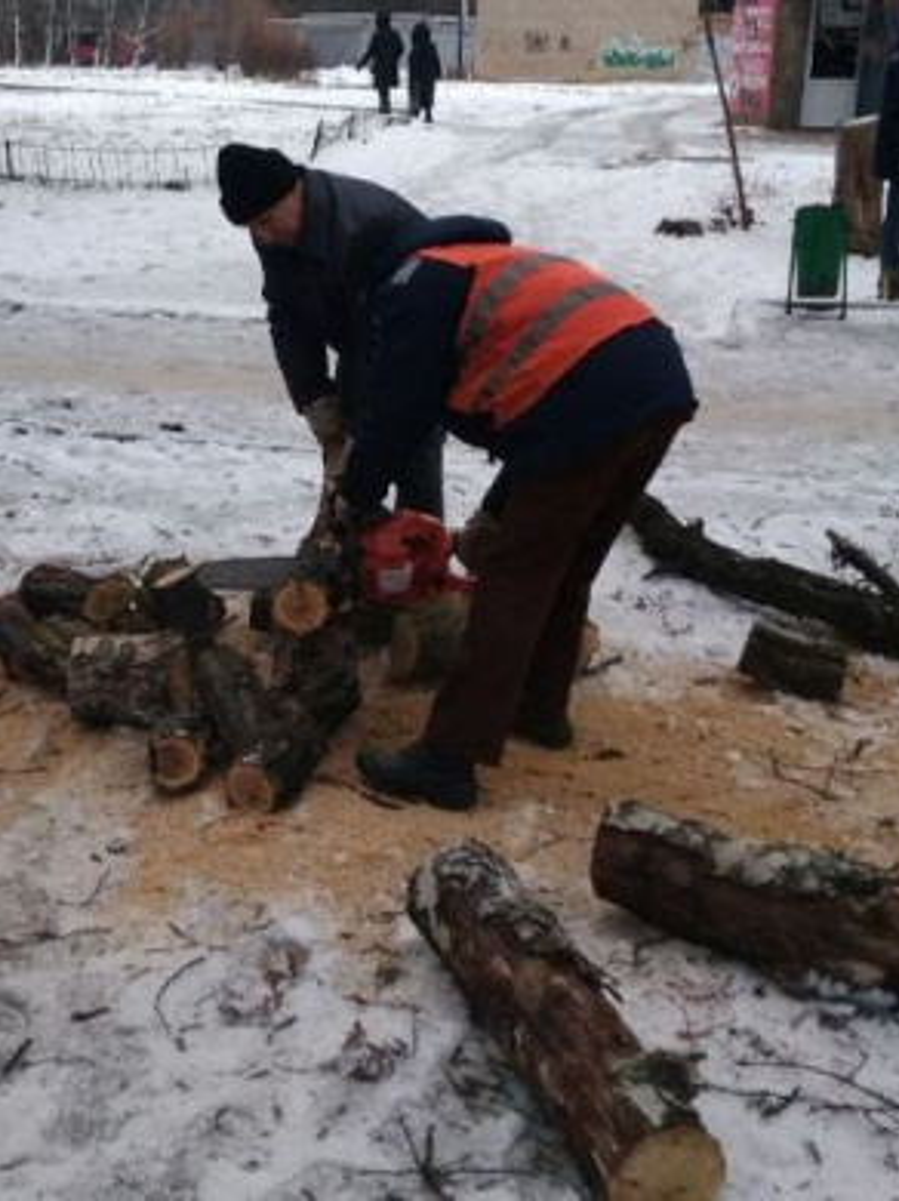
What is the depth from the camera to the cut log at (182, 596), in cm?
473.0
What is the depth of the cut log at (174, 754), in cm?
416.0
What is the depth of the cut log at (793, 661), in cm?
491.4
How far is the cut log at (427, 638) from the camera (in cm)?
481.6
